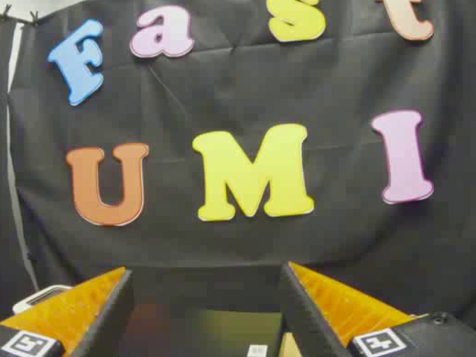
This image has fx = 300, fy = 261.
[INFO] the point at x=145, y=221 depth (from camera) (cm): 86.8
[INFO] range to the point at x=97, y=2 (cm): 90.1
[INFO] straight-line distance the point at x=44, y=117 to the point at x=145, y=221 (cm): 60.5
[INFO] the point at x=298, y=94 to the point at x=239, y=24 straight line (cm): 33.1
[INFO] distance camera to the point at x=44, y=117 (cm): 91.5
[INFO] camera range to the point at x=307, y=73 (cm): 83.2
